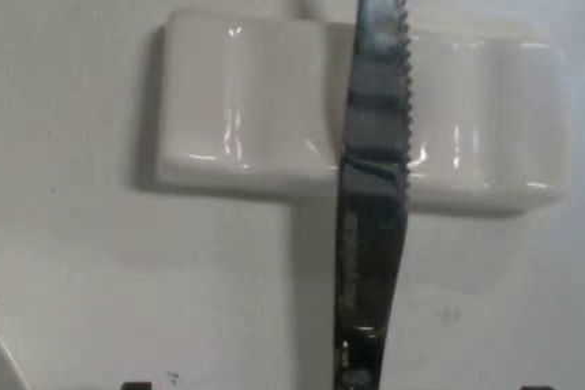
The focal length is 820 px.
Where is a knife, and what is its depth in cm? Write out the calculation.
Location: (364, 287)
Edges: (336, 239), (404, 242)
Apparent size = sqrt((404 - 336)**2 + (242 - 239)**2) = 68 px
Real size ~ 1.7 cm
Depth = focal length * real size / apparent size = 820 * 1.7 / 68 = 20.5 cm
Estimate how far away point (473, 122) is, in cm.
20.6
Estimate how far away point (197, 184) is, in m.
0.206
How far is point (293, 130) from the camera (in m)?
0.201
